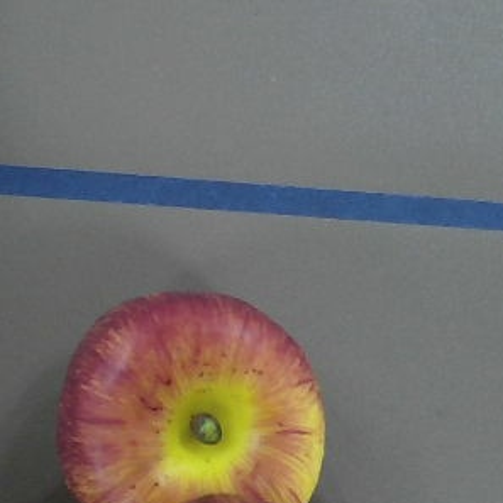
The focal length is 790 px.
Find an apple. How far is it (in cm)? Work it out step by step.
Pixel: (188, 400)
Opposite edges: (58, 424), (318, 390)
Apparent size = sqrt((318 - 58)**2 + (424 - 390)**2) = 262 px
Actual size ~ 6.6 cm
Distance = focal length * actual size / apparent size = 790 * 6.6 / 262 = 19.9 cm
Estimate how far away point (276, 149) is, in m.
0.26
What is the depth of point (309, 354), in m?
0.25
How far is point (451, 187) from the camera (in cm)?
26.6
